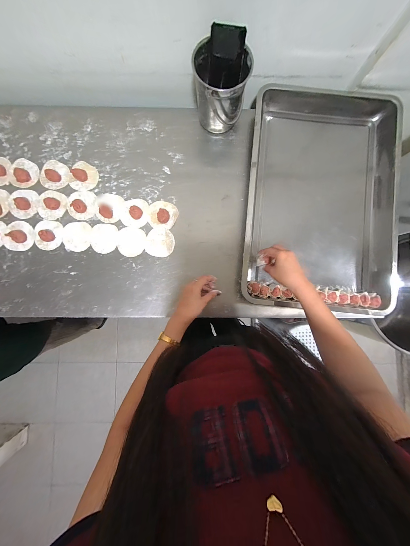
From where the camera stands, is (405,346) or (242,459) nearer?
(242,459)

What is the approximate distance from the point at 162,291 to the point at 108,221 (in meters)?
0.25

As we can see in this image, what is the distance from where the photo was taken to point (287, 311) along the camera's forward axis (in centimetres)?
50.5

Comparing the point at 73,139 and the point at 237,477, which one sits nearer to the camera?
the point at 237,477

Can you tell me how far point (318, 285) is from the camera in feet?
1.63

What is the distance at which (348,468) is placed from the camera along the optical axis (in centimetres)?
19.2

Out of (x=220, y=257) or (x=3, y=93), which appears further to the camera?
(x=3, y=93)

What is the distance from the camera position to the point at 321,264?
1.734ft

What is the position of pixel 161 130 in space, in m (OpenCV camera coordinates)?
(-0.126, -0.413, 0.533)

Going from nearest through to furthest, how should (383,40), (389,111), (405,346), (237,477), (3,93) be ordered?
(237,477), (383,40), (389,111), (3,93), (405,346)

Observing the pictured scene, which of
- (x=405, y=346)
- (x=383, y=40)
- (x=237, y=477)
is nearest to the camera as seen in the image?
(x=237, y=477)

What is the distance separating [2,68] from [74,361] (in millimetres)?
1414

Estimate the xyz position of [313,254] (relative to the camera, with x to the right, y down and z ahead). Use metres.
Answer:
(0.316, -0.053, 0.533)

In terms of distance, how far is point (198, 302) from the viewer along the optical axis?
1.414 ft

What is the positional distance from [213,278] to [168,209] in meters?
0.24

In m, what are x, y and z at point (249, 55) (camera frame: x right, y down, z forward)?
(0.100, -0.488, 0.412)

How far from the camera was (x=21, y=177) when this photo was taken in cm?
50.9

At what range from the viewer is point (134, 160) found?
526 mm

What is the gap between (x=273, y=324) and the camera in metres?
0.95

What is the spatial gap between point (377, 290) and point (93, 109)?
0.96 metres

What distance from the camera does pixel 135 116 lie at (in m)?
0.54

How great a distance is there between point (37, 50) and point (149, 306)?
2.857ft

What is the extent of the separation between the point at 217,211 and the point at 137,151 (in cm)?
28.6
